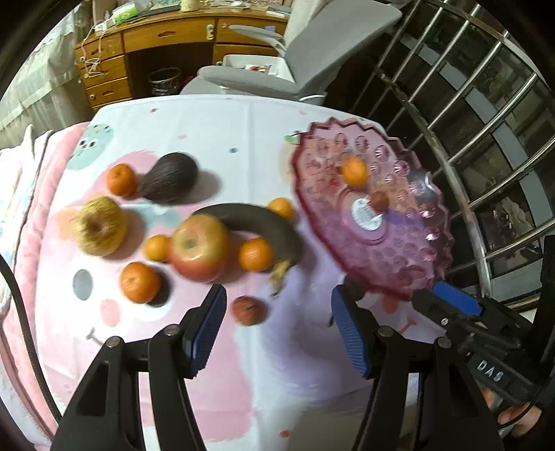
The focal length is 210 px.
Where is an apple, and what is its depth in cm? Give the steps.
Pixel: (199, 249)
Edge pixels: (195, 281), (204, 214)
Size in the image = √((204 − 195)² + (281 − 214)²) = 68 px
Real size ≈ 6.3 cm
Distance from the camera = focal length × real size / size in the image = 210 × 6.3 / 68 = 19.5 cm
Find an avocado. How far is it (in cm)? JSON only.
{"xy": [174, 174], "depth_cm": 21.1}
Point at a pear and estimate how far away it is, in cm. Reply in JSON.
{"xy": [101, 224], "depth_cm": 17.1}
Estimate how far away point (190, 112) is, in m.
0.312
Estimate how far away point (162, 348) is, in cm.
6.3
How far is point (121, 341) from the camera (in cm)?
6.2
